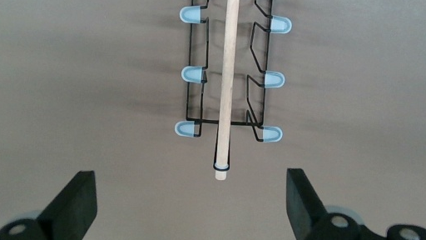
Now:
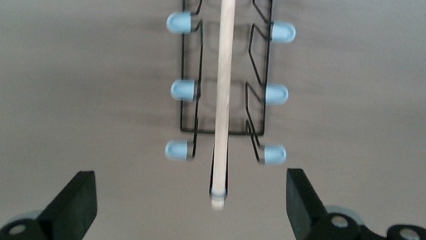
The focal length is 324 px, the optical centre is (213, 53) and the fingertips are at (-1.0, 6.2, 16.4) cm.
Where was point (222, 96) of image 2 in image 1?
[226, 78]
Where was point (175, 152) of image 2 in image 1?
[183, 130]
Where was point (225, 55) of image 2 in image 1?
[230, 42]
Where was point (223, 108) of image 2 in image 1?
[227, 89]
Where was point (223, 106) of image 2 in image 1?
[227, 87]
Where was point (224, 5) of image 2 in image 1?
out of view
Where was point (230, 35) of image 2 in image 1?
[234, 26]
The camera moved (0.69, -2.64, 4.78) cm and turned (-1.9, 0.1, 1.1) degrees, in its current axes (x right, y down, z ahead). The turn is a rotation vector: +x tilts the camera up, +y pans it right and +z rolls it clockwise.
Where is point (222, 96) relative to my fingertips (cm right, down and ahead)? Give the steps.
Same point in image 1: (226, 78)
Lens distortion: small
Without the rotation = (226, 78) rotated by (1.9, -0.1, -1.1) degrees = (226, 67)
Parallax in y = 67 − 96 = -29 px
Pixels from centre = 67 − 53 = 14 px
Depth = (focal length × move down − pixels from centre × move ahead) ÷ parallax = (324 × (-2.64) − 14 × 4.78) ÷ (-29) = (-855.36 − 66.92) ÷ (-29) = -922.28 ÷ (-29) = 31.8 cm
Right of the camera = (x − centre x) × depth ÷ focal length = (222 − 213) × 31.8 ÷ 324 = 0.9 cm
Down from the camera = (y − centre y) × depth ÷ focal length = (96 − 53) × 31.8 ÷ 324 = 4.2 cm
Offset = (right, down, depth) − fingertips = (0.9, 4.2, 31.8) − (-1.0, 6.2, 16.4) = (1.9, -2.0, 15.4) cm
If I closed now, would that point be between the fingertips? no
